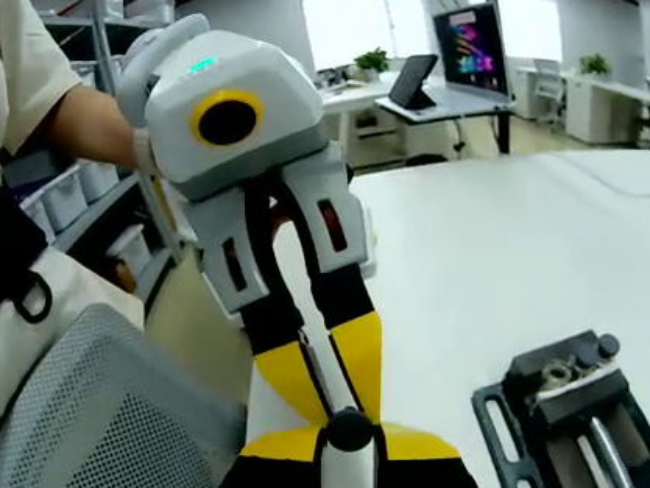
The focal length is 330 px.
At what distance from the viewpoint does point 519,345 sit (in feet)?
0.82

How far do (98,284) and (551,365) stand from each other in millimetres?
352

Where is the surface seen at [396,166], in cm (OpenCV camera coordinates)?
(63.7, -70.7, 287.3)

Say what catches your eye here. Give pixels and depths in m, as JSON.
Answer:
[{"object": "vise", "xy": [580, 429], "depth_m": 0.149}, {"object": "small dark rubber stopper", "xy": [349, 429], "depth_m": 0.110}]

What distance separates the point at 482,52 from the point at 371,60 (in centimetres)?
260.7

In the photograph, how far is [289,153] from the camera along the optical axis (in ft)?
0.48

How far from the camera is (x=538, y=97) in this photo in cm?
337.9

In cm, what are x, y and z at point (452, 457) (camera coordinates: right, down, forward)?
(3.4, 5.7, 7.1)

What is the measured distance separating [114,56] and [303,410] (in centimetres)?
223.5

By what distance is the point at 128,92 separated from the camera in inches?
4.35

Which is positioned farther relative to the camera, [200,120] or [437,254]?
[437,254]

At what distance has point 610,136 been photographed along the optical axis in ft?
8.55

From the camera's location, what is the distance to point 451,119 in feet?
2.10

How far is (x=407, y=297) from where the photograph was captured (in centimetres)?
34.0

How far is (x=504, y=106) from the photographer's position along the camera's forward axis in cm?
61.8

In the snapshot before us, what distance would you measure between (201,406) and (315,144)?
0.723 ft

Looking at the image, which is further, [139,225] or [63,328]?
[139,225]

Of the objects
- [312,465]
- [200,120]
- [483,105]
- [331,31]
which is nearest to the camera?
[312,465]
